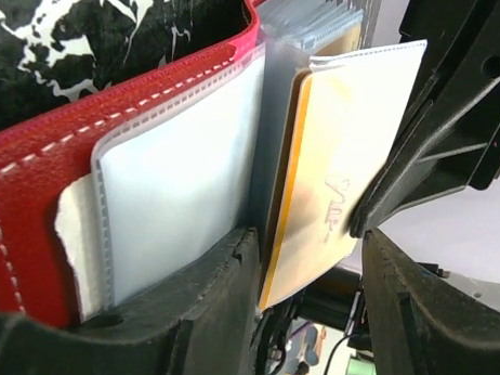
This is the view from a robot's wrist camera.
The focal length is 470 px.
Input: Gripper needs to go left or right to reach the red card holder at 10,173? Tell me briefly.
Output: Relative to my fingers, the red card holder at 10,173 is on my left.
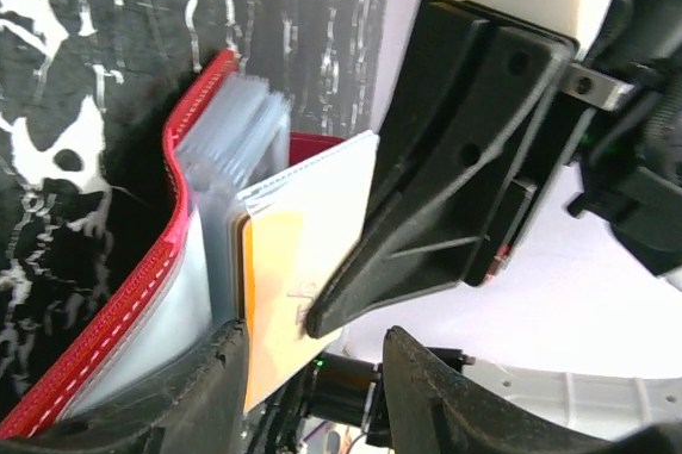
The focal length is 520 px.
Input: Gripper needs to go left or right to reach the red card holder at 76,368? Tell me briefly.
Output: Relative to my fingers, the red card holder at 76,368 is on my left.
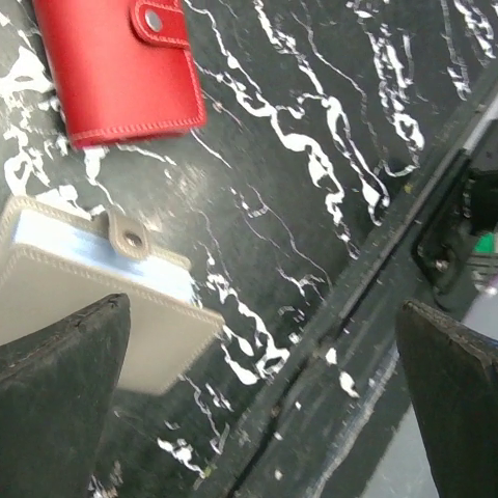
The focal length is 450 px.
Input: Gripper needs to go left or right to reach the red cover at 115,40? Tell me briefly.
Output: Relative to my fingers, the red cover at 115,40 is on my left.
